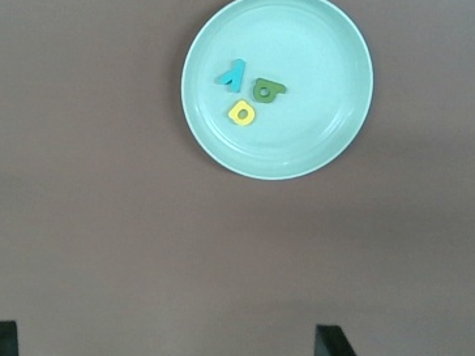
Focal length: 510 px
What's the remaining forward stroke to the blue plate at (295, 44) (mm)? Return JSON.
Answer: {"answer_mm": 382}
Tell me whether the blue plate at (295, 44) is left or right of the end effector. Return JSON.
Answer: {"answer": "right"}
